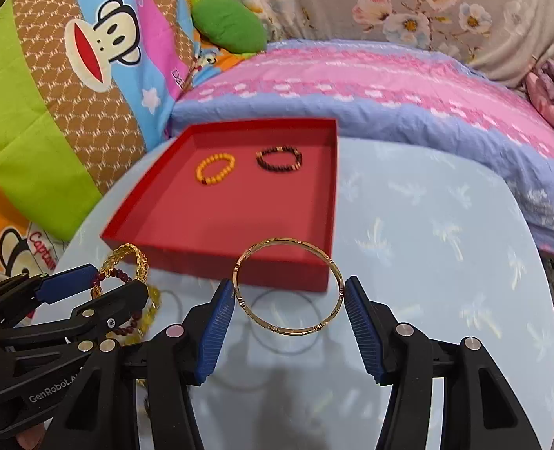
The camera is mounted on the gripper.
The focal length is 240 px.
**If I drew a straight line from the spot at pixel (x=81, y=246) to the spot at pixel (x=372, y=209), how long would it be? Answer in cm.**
roughly 40.0 cm

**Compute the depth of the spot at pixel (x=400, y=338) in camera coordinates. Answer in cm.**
roughly 6.5 cm

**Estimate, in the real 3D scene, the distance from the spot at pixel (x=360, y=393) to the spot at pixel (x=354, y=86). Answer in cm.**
roughly 52.8 cm

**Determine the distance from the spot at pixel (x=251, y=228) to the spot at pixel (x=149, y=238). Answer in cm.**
roughly 12.8 cm

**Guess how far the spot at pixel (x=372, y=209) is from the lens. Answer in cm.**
roughly 25.2 cm

